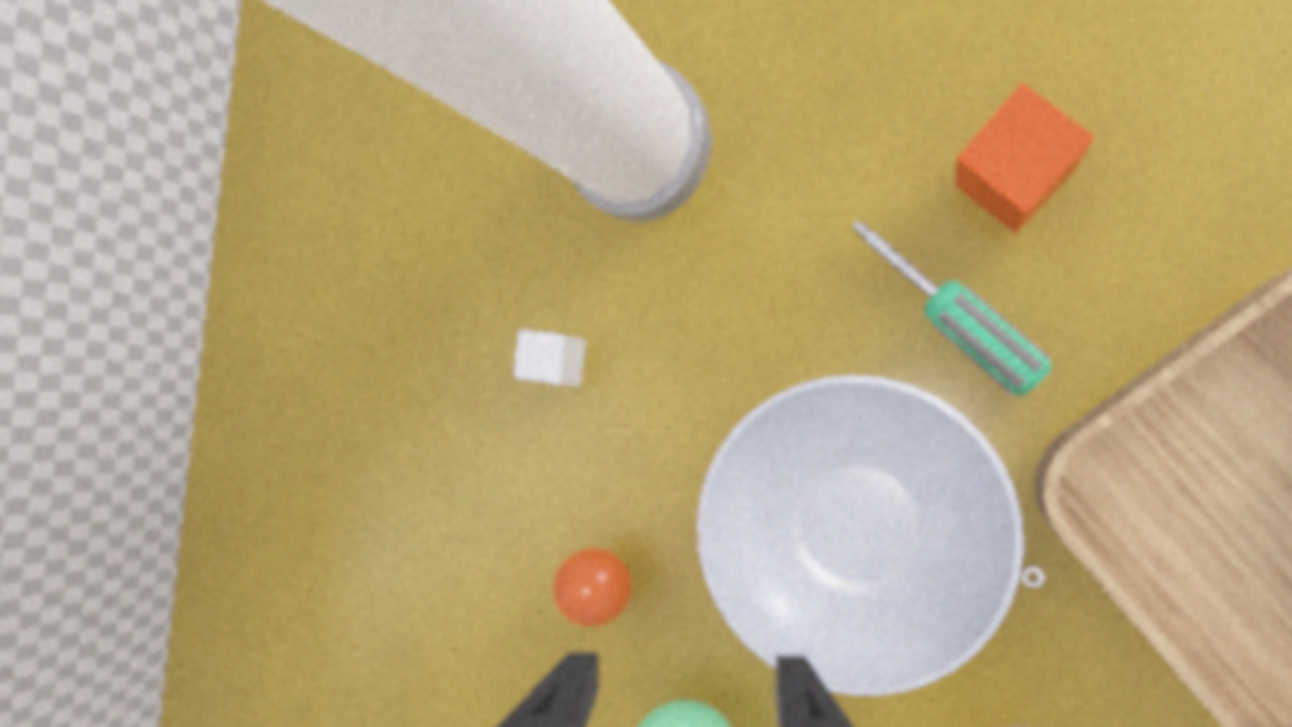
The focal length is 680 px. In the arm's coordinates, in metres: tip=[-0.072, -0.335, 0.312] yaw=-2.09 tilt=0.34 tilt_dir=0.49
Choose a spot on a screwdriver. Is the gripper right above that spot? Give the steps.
Screwdriver: at (972, 325)
Spot straight below the gripper: (856, 496)
Gap right in the image ≈ 0.058 m
Gap up in the image ≈ 0.094 m
Image right, in the arm's axes = (cos(yaw), sin(yaw)) = (cos(-2.09), sin(-2.09)) = (-0.496, -0.868)
Image up, in the arm's axes = (-sin(yaw), cos(yaw)) = (0.868, -0.496)
Move = gap right · image right + gap up · image up = 0.058 · (-0.496, -0.868) + 0.094 · (0.868, -0.496) = (0.053, -0.097) m
Target = tip + move = (-0.072, -0.335) + (0.053, -0.097) = (-0.019, -0.432) m
Length of the move = √(0.053² + (-0.097)²) = 0.111 m
Lined up (within 0.02 m)? 0.111 ≥ 0.02, so no
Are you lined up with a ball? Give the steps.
Ball: at (593, 587)
Spot straight below the gripper: (856, 496)
Gap right in the image ≈ -0.147 m
Gap up in the image ≈ -0.057 m
Image right, in the arm's axes = (cos(yaw), sin(yaw)) = (cos(-2.09), sin(-2.09)) = (-0.496, -0.868)
Image up, in the arm's axes = (-sin(yaw), cos(yaw)) = (0.868, -0.496)
Move = gap right · image right + gap up · image up = -0.147 · (-0.496, -0.868) + (-0.057) · (0.868, -0.496) = (0.023, 0.156) m
Target = tip + move = (-0.072, -0.335) + (0.023, 0.156) = (-0.049, -0.179) m
Length of the move = √(0.023² + 0.156²) = 0.158 m
Lined up (within 0.02 m)? 0.158 ≥ 0.02, so no
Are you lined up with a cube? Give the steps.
Cube: at (1019, 157)
Spot straight below the gripper: (856, 496)
Gap right in the image ≈ 0.076 m
Gap up in the image ≈ 0.170 m
Image right, in the arm's axes = (cos(yaw), sin(yaw)) = (cos(-2.09), sin(-2.09)) = (-0.496, -0.868)
Image up, in the arm's axes = (-sin(yaw), cos(yaw)) = (0.868, -0.496)
Move = gap right · image right + gap up · image up = 0.076 · (-0.496, -0.868) + 0.170 · (0.868, -0.496) = (0.110, -0.150) m
Target = tip + move = (-0.072, -0.335) + (0.110, -0.150) = (0.038, -0.485) m
Length of the move = √(0.110² + (-0.150)²) = 0.186 m
Lined up (within 0.02 m)? 0.186 ≥ 0.02, so no
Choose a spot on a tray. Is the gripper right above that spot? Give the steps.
Tray: at (1278, 516)
Spot straight below the gripper: (856, 496)
Gap right in the image ≈ 0.203 m
Gap up in the image ≈ 0.001 m
Image right, in the arm's axes = (cos(yaw), sin(yaw)) = (cos(-2.09), sin(-2.09)) = (-0.496, -0.868)
Image up, in the arm's axes = (-sin(yaw), cos(yaw)) = (0.868, -0.496)
Move = gap right · image right + gap up · image up = 0.203 · (-0.496, -0.868) + 0.001 · (0.868, -0.496) = (-0.100, -0.177) m
Target = tip + move = (-0.072, -0.335) + (-0.100, -0.177) = (-0.172, -0.512) m
Length of the move = √((-0.100)² + (-0.177)²) = 0.203 m
Lined up (within 0.02 m)? 0.203 ≥ 0.02, so no
